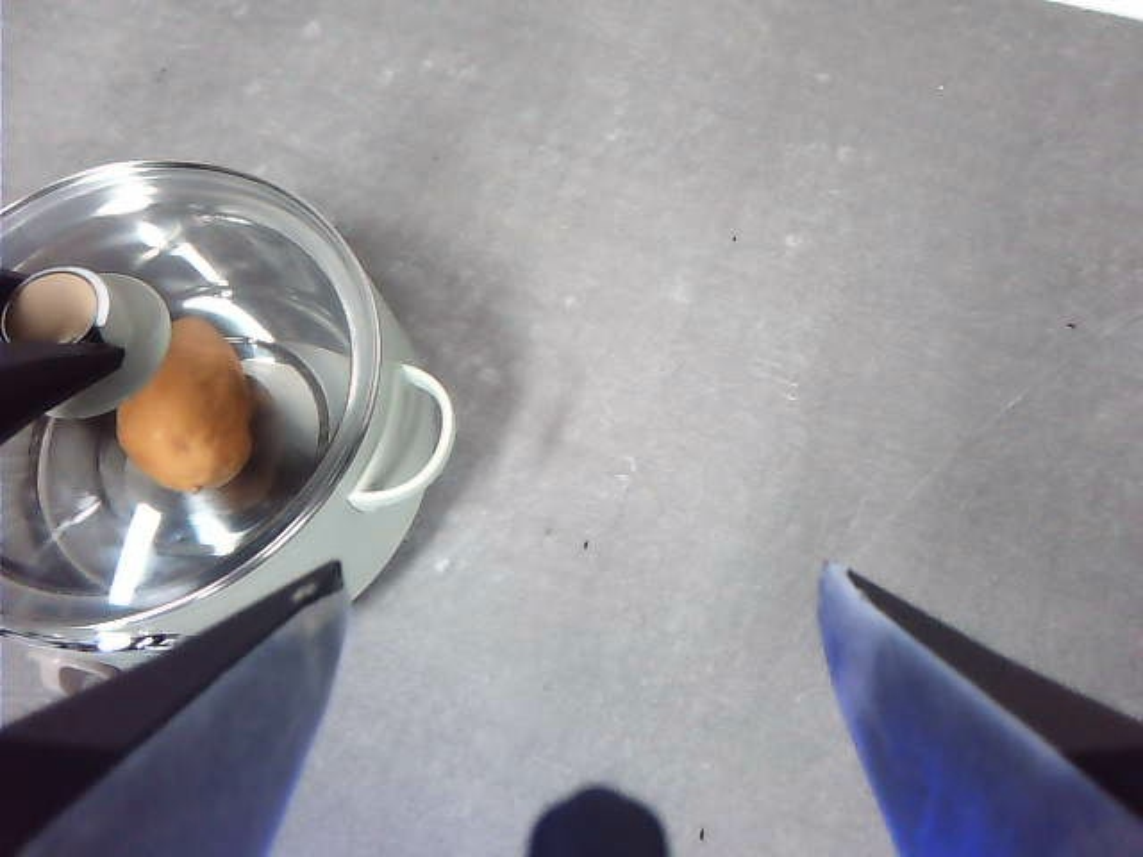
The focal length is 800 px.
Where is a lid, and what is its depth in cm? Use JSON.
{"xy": [268, 268], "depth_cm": 43.8}
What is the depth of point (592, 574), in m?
0.473
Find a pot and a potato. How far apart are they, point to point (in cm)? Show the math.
Pot: pixel (402, 468), depth ≈ 39.8 cm
Potato: pixel (186, 413), depth ≈ 40.4 cm
Gap in the image plane ≈ 11.2 cm
Depth gap = 40.4 - 39.8 = 0.6 cm
Straight-line distance = sqrt(gap in the image plane^2 + depth gap^2) = sqrt(11.2^2 + 0.6^2) = 11.2 cm
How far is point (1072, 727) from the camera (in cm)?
6.8
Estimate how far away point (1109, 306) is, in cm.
52.7
